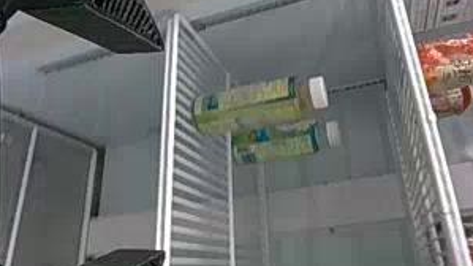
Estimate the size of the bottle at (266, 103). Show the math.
Actual size ≈ 17.7 cm
Endpoints: (195, 118), (326, 92)
Size in pixels = √((326 − 195)² + (118 − 92)²) = 134 px
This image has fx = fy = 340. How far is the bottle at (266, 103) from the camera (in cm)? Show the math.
Distance from the camera = focal length × actual size / size in pixels = 340 × 17.7 / 134 = 44.9 cm
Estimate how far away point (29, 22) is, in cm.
47.4
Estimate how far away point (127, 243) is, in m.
0.78
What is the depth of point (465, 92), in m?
0.52
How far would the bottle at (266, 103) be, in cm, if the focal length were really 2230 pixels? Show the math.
Distance from the camera = focal length × actual size / size in pixels = 2230 × 17.7 / 134 = 294.6 cm
